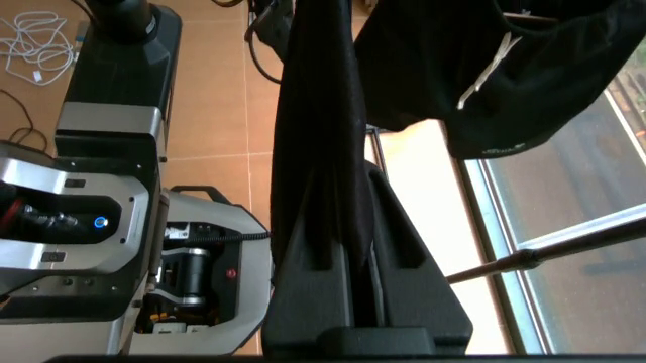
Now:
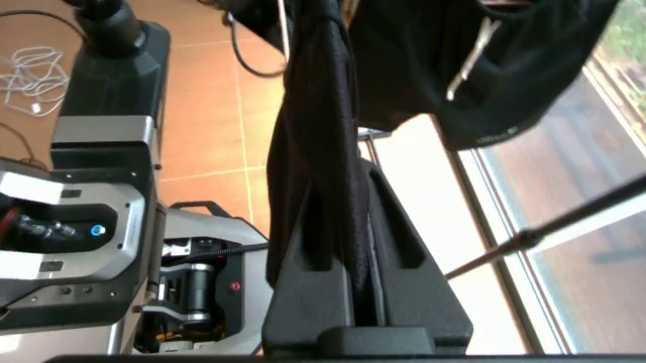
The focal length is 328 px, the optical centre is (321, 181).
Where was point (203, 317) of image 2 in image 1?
[198, 301]
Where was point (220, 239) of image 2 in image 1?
[218, 225]
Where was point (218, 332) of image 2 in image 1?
[212, 316]
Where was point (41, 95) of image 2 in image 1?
[43, 62]
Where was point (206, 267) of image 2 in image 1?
[203, 252]
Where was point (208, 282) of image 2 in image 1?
[204, 267]
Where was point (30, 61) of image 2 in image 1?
[32, 25]
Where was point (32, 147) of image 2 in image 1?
[33, 116]
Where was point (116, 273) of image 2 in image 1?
[118, 268]
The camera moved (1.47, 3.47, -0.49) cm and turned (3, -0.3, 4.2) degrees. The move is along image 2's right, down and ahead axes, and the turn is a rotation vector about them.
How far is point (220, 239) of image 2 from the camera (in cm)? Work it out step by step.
In image 1: (218, 225)
Lens distortion: small
Without the rotation = (218, 225) rotated by (-3, 0.3, -4.2) degrees = (223, 250)
Parallax in y = 250 - 239 = 11 px
Pixels from centre = 250 - 181 = 69 px
Depth = (focal length * move down - pixels from centre * move ahead) / parallax = (328 * 3.47 - 69 * (-0.49)) / 11 = (1138.16 - (-33.81)) / 11 = 1171.97 / 11 = 106.5 cm
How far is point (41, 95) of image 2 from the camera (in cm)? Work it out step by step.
In image 1: (43, 62)
Lens distortion: small
Without the rotation = (43, 62) rotated by (-3, 0.3, -4.2) degrees = (43, 102)
Parallax in y = 102 - 95 = 7 px, too small to triangulate
Depth by eye ≈ 151.3 cm
